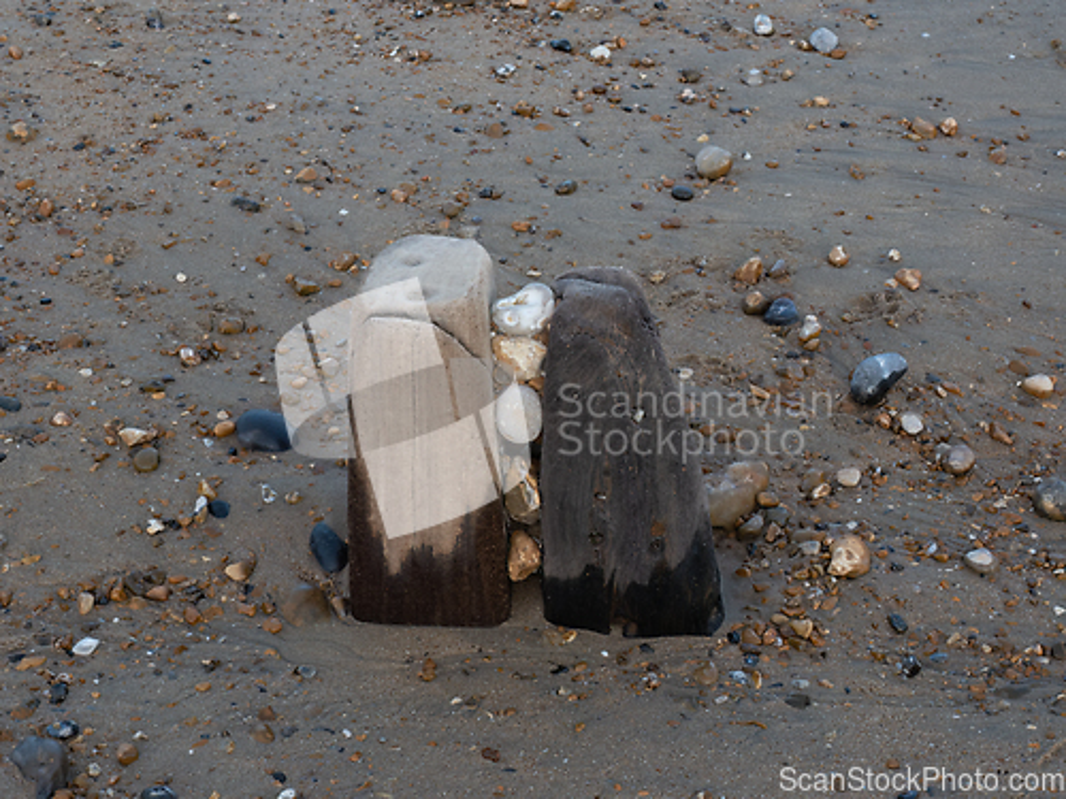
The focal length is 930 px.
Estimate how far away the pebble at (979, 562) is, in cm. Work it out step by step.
Edges: (964, 561), (995, 561)
True size ≈ 11.8 cm
Apparent size = 995 - 964 = 31 px
Depth = focal length · true size / apparent size = 930 · 11.8 / 31 = 354.0 cm
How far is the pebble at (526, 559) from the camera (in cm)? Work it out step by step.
Edges: (520, 529), (520, 581)
True size ≈ 18.2 cm
Apparent size = 581 - 529 = 52 px
Depth = focal length · true size / apparent size = 930 · 18.2 / 52 = 325.5 cm
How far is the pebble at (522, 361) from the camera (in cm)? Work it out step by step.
Edges: (493, 350), (546, 350)
True size ≈ 17.8 cm
Apparent size = 546 - 493 = 53 px
Depth = focal length · true size / apparent size = 930 · 17.8 / 53 = 312.3 cm
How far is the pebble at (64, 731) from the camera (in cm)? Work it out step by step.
Edges: (45, 730), (80, 730)
True size ≈ 10.4 cm
Apparent size = 80 - 45 = 35 px
Depth = focal length · true size / apparent size = 930 · 10.4 / 35 = 276.3 cm
